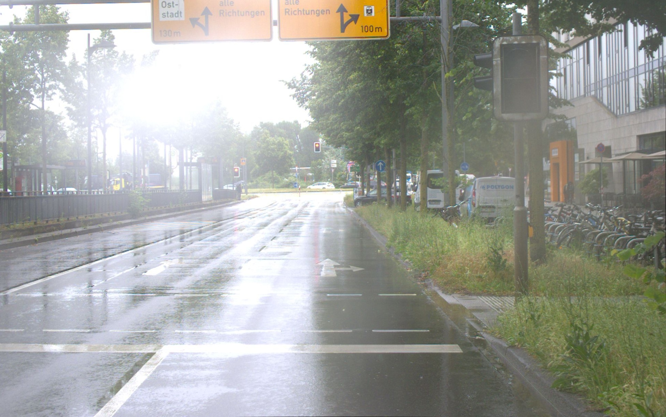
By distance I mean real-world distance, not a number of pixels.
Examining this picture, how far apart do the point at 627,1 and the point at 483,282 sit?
15.1 ft

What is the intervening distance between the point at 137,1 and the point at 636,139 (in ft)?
126

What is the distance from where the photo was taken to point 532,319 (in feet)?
35.1

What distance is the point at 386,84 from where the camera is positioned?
38705 mm

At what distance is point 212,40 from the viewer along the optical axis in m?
31.9

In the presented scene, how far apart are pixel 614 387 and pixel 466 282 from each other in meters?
8.91

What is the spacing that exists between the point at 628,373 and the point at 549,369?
148 centimetres

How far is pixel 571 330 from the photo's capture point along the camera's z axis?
961 centimetres

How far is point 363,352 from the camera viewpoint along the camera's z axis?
34.8 feet

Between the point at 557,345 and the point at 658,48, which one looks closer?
the point at 557,345

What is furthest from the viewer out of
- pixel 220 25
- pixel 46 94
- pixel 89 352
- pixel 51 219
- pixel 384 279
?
pixel 384 279

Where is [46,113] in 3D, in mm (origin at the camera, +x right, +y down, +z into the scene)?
(-8717, -2754, 36465)

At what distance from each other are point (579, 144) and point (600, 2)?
204ft

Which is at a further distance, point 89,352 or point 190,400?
point 190,400

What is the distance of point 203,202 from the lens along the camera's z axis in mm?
71902

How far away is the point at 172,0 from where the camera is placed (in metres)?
31.8

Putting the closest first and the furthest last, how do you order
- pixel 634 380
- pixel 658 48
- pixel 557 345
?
1. pixel 634 380
2. pixel 557 345
3. pixel 658 48

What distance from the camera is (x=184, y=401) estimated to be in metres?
32.1

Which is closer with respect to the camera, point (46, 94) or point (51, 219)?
point (51, 219)

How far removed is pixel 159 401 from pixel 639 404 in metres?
26.8

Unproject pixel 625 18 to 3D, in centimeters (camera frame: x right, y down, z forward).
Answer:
(448, -280, 1807)

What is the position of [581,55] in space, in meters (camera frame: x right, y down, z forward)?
(8.16, -4.81, 38.72)

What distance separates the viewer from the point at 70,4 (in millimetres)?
36731
